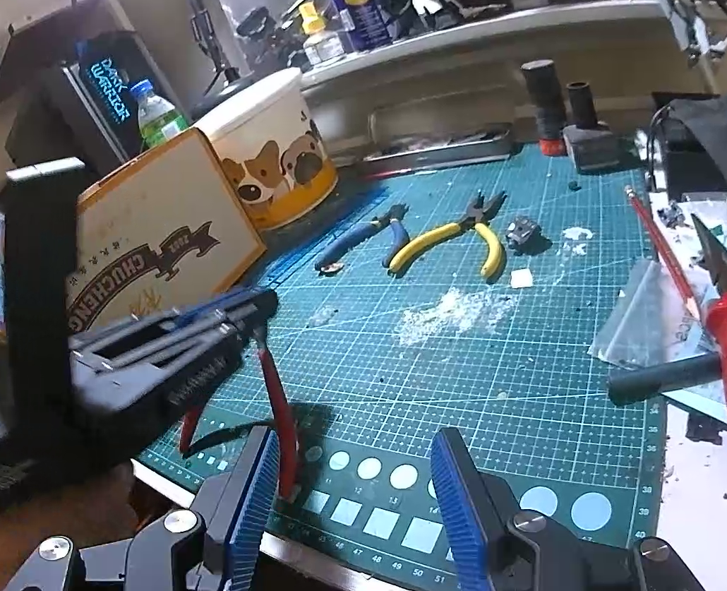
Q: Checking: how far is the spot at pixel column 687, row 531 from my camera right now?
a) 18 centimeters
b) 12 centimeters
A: b
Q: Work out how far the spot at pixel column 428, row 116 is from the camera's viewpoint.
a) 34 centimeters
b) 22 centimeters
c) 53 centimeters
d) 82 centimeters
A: c
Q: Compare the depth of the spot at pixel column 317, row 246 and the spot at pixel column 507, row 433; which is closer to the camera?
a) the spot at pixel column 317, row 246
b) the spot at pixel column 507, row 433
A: b
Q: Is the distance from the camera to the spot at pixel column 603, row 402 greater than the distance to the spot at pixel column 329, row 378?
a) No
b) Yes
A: a
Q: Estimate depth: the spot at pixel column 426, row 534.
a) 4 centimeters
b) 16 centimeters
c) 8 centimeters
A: b
